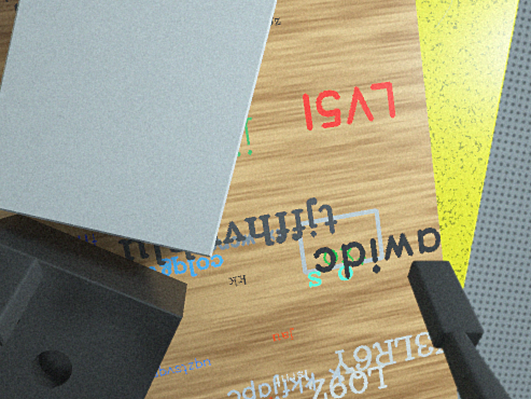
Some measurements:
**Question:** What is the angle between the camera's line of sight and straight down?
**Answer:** ~10 deg.

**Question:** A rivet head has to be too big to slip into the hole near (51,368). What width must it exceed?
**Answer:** ~1.3 cm.

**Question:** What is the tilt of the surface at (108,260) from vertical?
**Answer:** ~0 deg.

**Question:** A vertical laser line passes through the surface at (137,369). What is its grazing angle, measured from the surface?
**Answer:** ~90 deg.

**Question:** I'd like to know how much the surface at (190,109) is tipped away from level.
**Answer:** ~0 deg.

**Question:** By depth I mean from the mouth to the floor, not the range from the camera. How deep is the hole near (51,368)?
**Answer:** ~0.7 cm.

